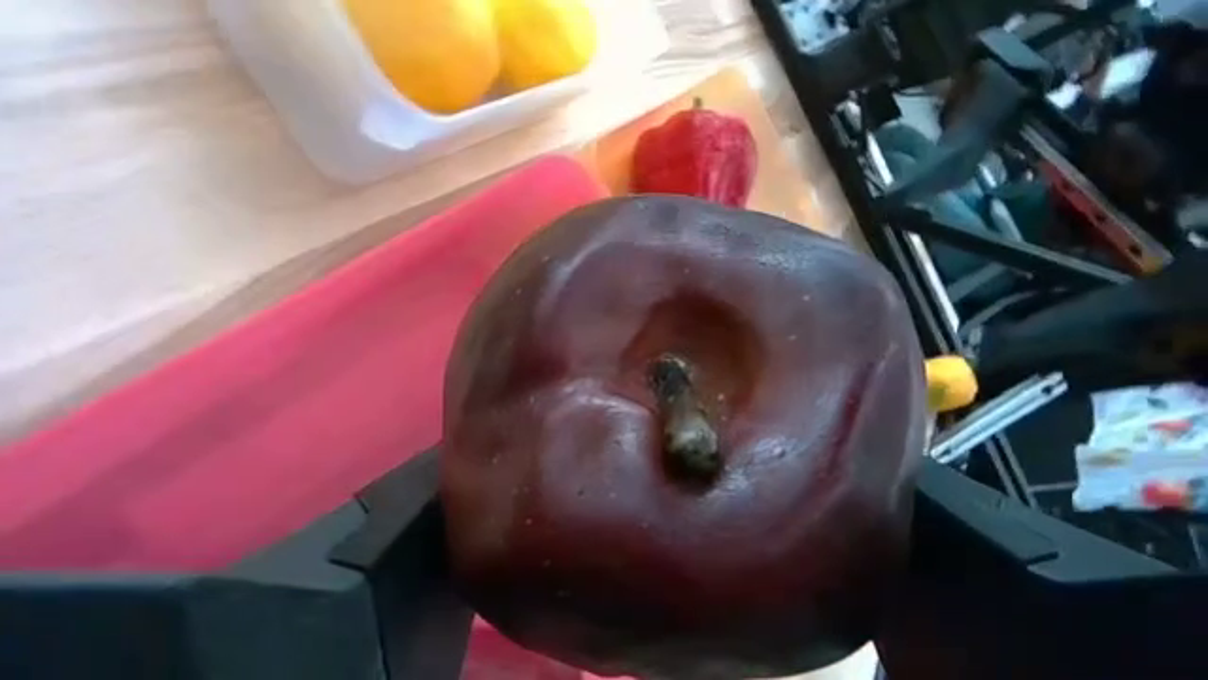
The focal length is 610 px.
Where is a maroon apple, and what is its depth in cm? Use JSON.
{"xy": [684, 433], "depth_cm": 6.6}
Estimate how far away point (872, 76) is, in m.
0.579
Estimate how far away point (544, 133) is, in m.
0.325
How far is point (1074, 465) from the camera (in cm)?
254.3
